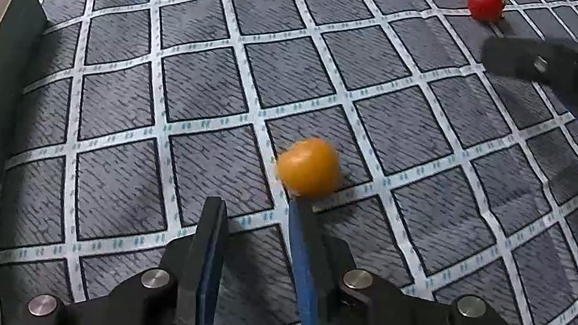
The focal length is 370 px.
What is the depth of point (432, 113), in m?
0.154
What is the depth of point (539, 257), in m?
0.113
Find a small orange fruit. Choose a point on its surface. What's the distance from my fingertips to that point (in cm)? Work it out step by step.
Where the fingertips would meet: at (257, 209), depth ≈ 13.1 cm
Small orange fruit: at (308, 169), depth ≈ 12.0 cm
Forward = object depth - fingertip depth = 12.0 - 13.1 = -1.1 cm
Right of the fingertips ≈ 1.7 cm
Down from the fingertips ≈ -1.6 cm
Distance = √(forward² + right² + down²) = √((-1.1)² + 1.7² + (-1.6)²) = 2.6 cm
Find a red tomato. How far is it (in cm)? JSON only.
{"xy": [487, 5], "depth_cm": 18.3}
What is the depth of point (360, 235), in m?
0.124
